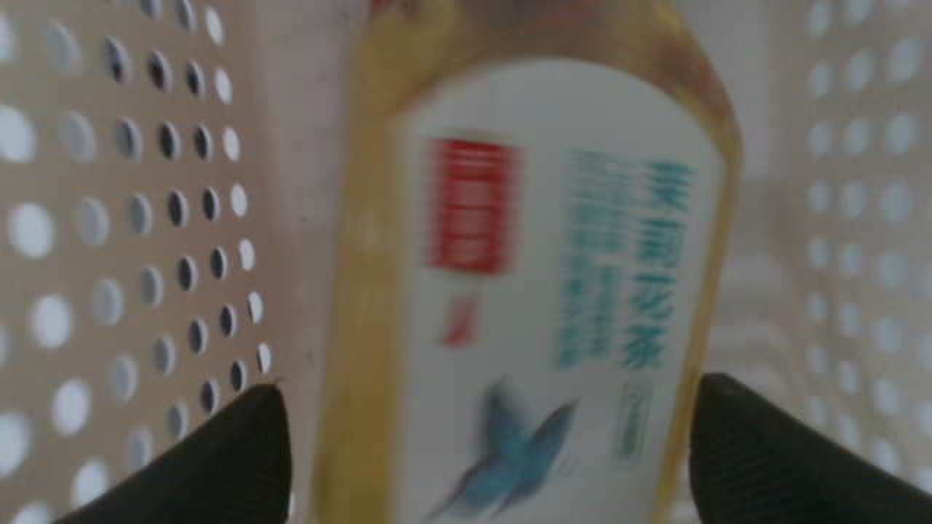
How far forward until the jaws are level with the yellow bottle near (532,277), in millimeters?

9 millimeters.

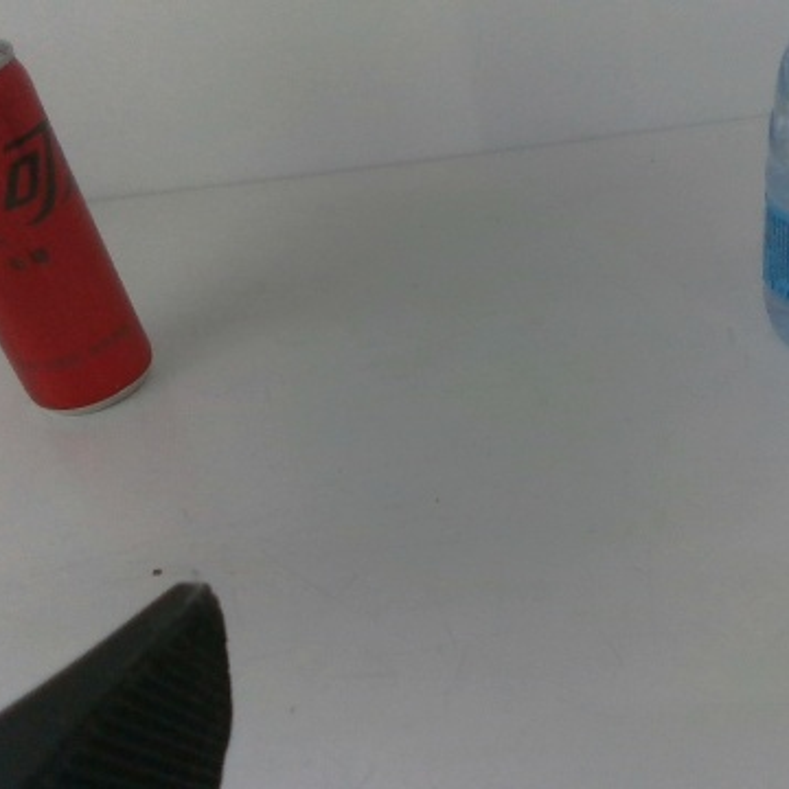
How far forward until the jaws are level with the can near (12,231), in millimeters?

279 millimeters.

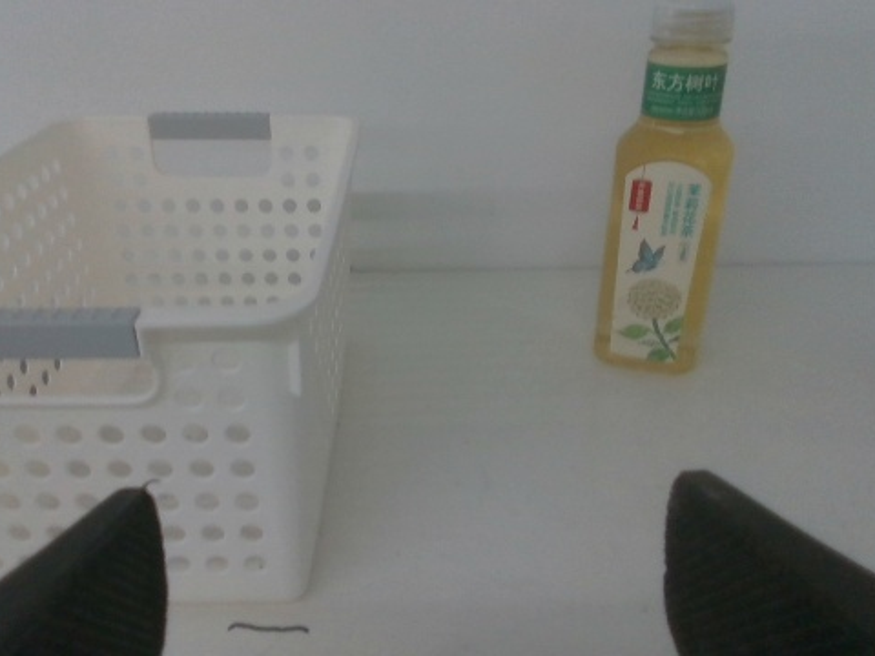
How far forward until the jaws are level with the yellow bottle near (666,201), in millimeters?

341 millimeters.

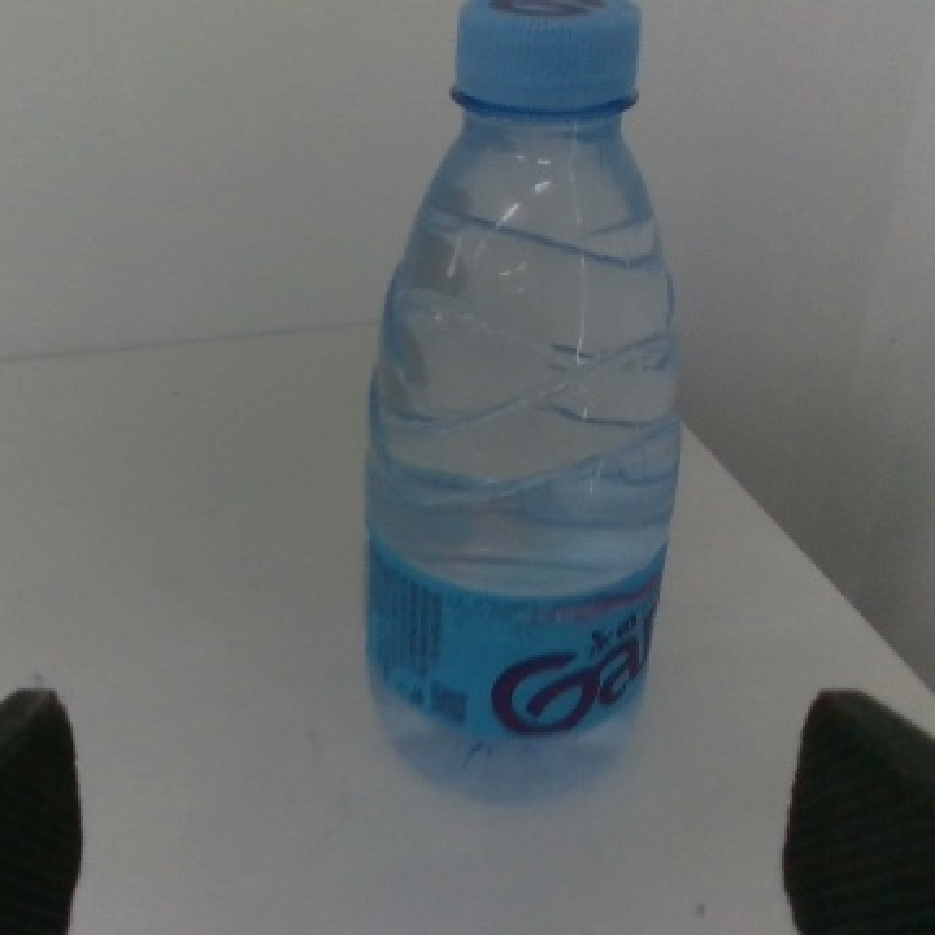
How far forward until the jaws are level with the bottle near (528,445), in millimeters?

107 millimeters.

